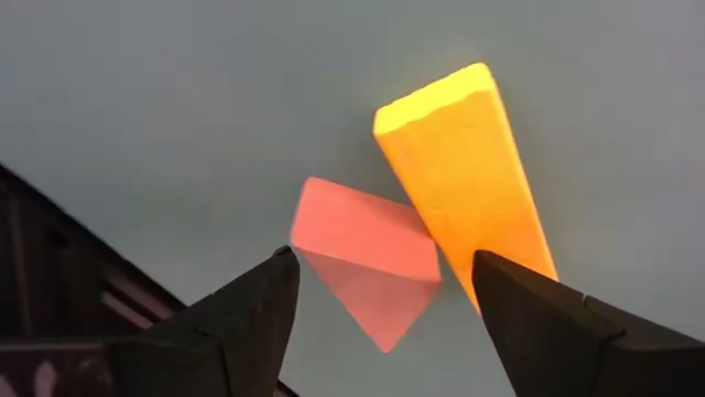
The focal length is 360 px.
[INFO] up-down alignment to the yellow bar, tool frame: 3.0cm up
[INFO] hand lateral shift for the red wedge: 0.6cm to the left
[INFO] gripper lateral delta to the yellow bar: 1.9cm to the right
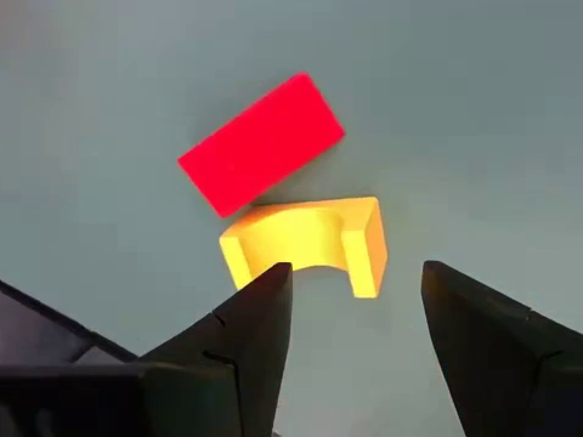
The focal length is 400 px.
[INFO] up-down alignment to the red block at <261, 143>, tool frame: 2.9cm up
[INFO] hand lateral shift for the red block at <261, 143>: 3.6cm to the left
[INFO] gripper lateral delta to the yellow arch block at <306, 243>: 2.0cm to the left
